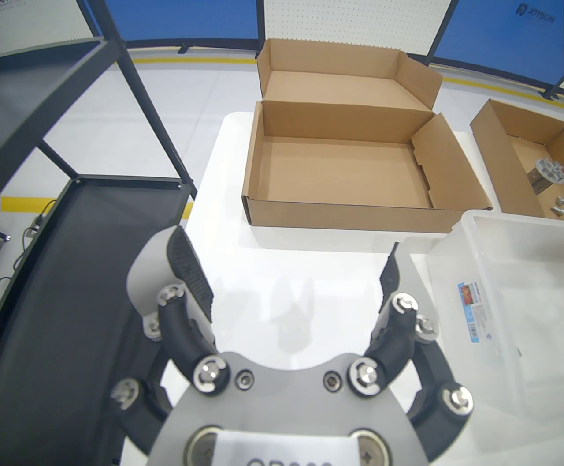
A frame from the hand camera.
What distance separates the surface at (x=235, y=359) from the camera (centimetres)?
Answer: Approximately 6.5 centimetres
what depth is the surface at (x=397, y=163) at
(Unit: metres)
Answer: Approximately 0.380 metres
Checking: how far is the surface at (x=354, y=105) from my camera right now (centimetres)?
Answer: Approximately 34.6 centimetres
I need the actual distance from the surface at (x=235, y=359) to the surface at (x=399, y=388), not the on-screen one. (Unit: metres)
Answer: Approximately 0.246 metres
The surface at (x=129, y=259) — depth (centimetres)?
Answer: Approximately 49.8 centimetres
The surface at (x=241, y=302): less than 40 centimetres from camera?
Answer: Yes
